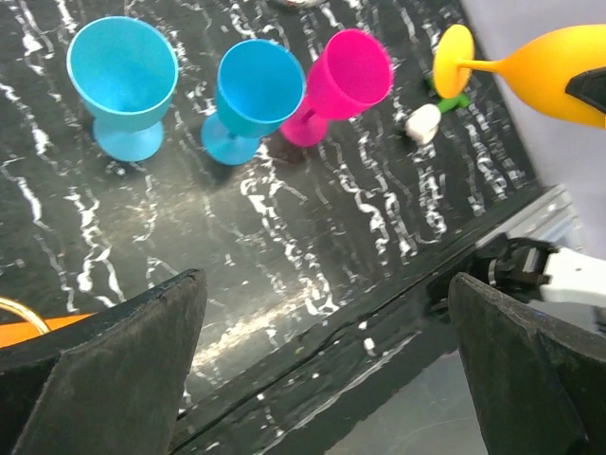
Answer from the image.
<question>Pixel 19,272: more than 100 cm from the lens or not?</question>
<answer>No</answer>
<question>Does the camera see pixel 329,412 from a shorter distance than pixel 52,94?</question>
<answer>No</answer>
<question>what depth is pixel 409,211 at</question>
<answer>Approx. 63.6 cm</answer>
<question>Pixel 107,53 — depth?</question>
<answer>Approx. 37.7 cm</answer>
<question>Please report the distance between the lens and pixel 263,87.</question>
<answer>Approx. 45.4 cm</answer>
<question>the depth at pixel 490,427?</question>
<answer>Approx. 10.7 cm</answer>
